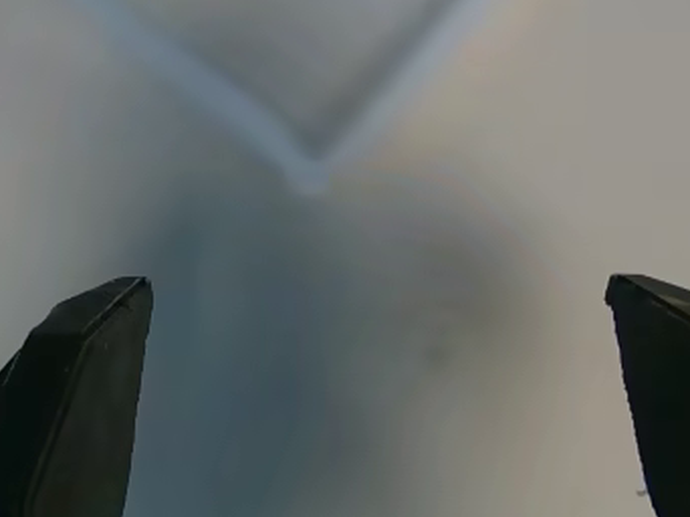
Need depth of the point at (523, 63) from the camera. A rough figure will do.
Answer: 0.19 metres
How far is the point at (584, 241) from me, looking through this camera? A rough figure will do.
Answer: 0.18 metres
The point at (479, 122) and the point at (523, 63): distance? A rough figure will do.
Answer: 0.02 metres
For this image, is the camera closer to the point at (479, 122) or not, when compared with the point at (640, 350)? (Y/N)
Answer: N
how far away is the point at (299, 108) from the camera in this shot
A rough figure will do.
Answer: 0.19 metres
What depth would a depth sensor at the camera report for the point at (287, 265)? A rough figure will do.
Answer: 0.18 metres
